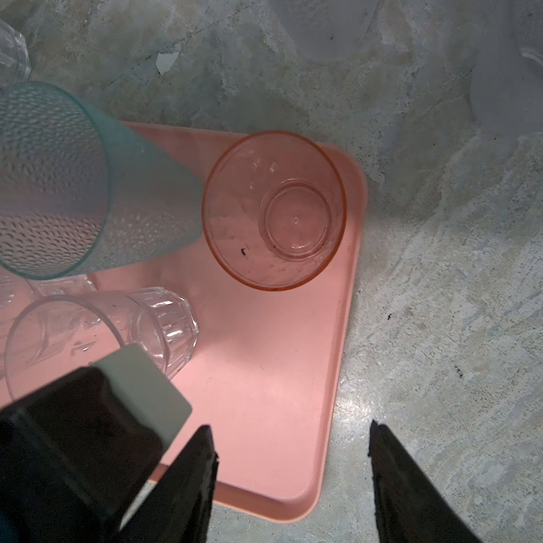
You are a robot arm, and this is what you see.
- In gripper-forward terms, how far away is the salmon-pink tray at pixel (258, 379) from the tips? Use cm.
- 11.8 centimetres along the approach axis.
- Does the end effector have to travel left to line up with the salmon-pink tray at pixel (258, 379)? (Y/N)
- Y
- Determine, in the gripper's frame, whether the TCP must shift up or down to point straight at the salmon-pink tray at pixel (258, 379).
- It's down.
